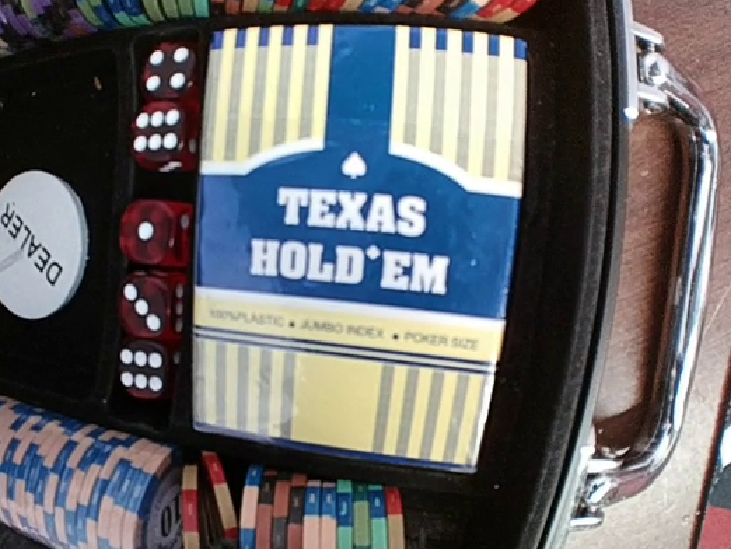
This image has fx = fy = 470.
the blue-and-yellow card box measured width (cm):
6.4
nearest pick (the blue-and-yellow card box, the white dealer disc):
blue-and-yellow card box
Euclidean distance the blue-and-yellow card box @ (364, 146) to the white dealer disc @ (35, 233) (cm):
10.5
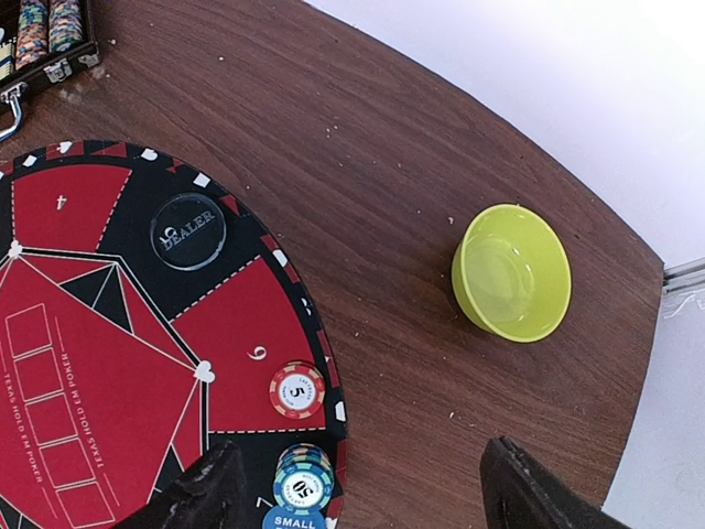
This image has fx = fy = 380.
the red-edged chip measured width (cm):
4.0
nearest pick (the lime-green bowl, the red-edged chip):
red-edged chip
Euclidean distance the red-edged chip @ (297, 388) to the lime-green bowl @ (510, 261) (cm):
21.5
